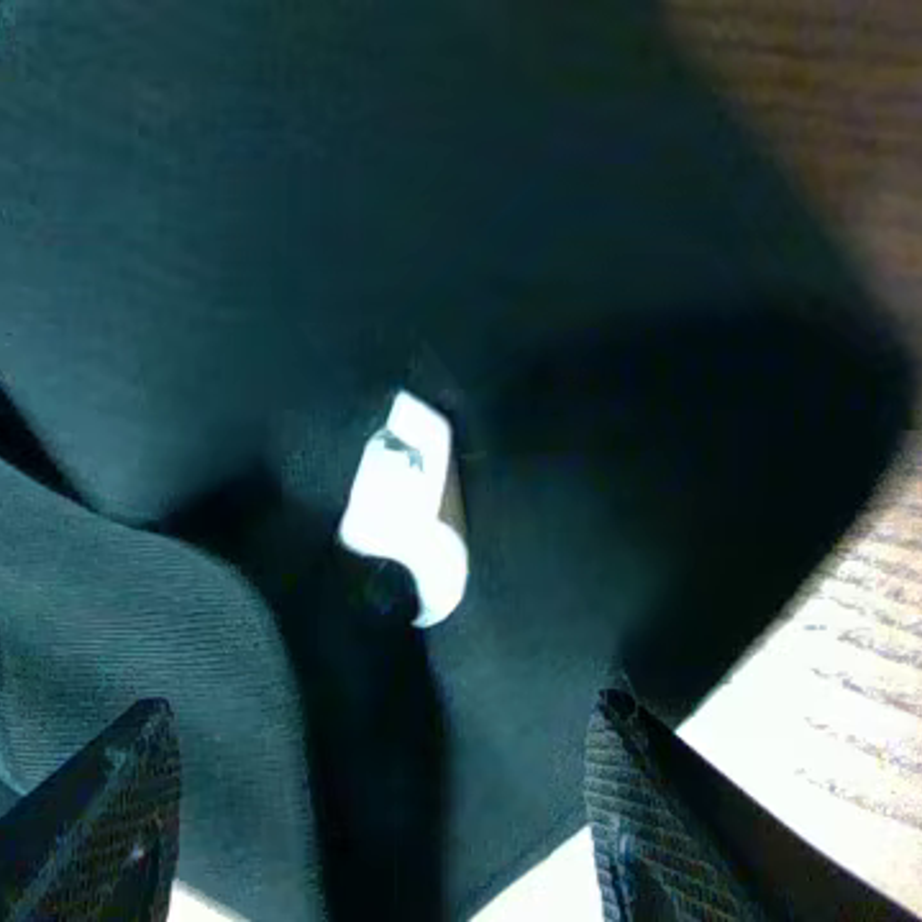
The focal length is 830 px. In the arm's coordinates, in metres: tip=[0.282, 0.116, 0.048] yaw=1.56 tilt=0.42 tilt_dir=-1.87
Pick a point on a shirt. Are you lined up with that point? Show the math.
Shirt: at (154, 334)
Going straight down, the gripper lands at: (499, 577)
Gap right in the picture: about -0.064 m
Gap up in the picture: about 0.038 m
Picture right, in the arm's axes = (cos(yaw), sin(yaw)) = (cos(1.56), sin(1.56)) = (0.011, 1.000)
Picture up, in the arm's axes = (-sin(yaw), cos(yaw)) = (-1.000, 0.011)
Move = gap right * picture right + gap up * picture up = -0.064 * (0.011, 1.000) + 0.038 * (-1.000, 0.011) = (-0.039, -0.064) m
New position = tip + move = (0.282, 0.116) + (-0.039, -0.064) = (0.243, 0.052) m
Distance to move = sqrt((-0.039)^2 + (-0.064)^2) = 0.075 m
Lined up (within 0.02 m)? 0.075 >= 0.02, so no
